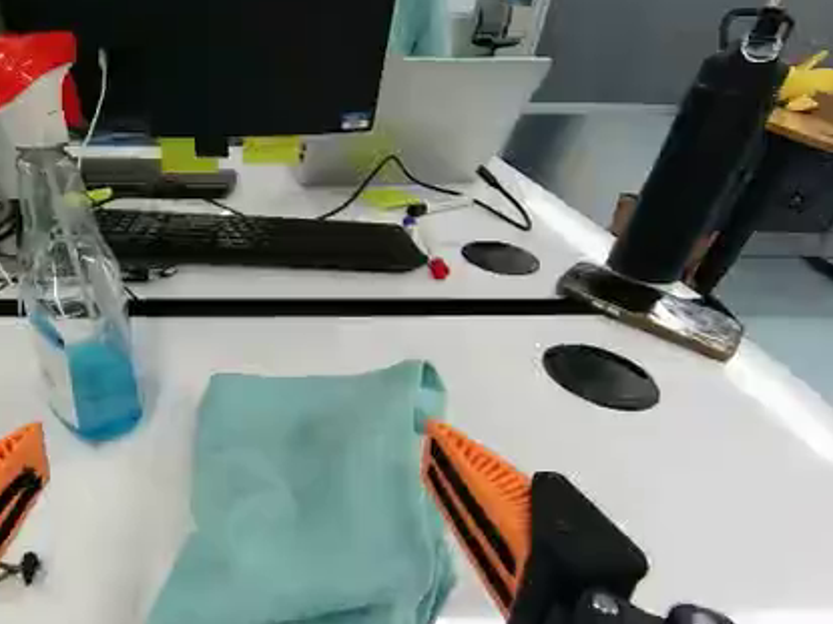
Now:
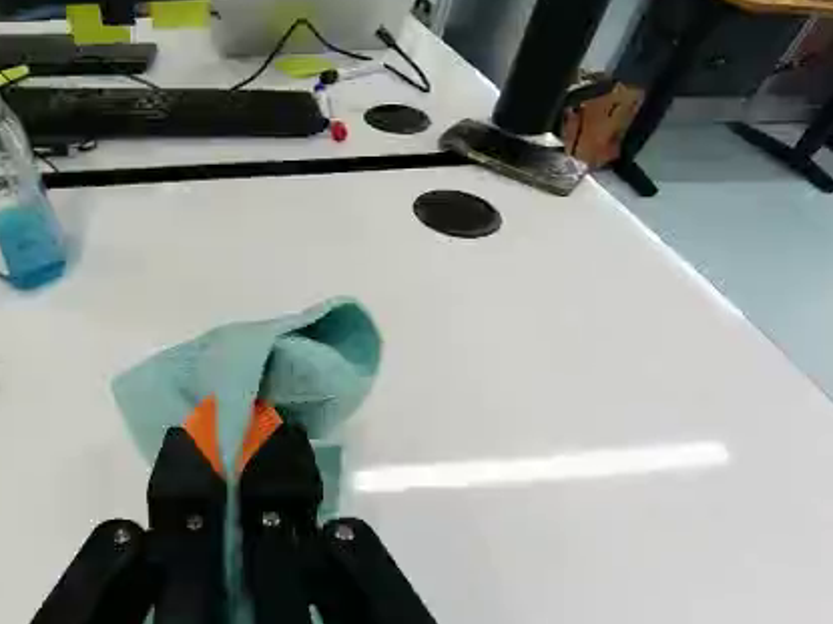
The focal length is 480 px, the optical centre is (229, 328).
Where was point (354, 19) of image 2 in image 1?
[448, 157]
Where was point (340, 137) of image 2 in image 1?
[441, 275]
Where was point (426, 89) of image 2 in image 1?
[526, 227]
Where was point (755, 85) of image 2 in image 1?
[830, 221]
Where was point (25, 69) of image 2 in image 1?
[108, 191]
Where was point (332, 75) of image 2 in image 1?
[420, 208]
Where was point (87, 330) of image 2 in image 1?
[165, 507]
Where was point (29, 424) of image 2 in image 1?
out of view
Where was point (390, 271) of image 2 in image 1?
[536, 451]
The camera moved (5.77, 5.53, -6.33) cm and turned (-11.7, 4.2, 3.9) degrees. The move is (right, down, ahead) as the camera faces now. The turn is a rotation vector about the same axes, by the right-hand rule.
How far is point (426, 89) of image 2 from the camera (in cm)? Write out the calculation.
Match in image 1: (526, 227)
Lens distortion: small
With the camera's turn undone = (526, 227) rotated by (11.7, -4.2, -3.9) degrees = (487, 105)
Disparity in x = 487 - 426 = 61 px
Pixels from centre = 487 - 229 = 258 px
Depth = (focal length * move right - pixels from centre * move ahead) / disparity = (480 * 5.77 - 258 * (-6.33)) / 61 = (2769.6 - (-1633.14)) / 61 = 4402.74 / 61 = 72.2 cm
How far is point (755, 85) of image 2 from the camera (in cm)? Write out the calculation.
Match in image 1: (830, 221)
Lens distortion: too large to triangulate
Estimated depth: about 225.8 cm
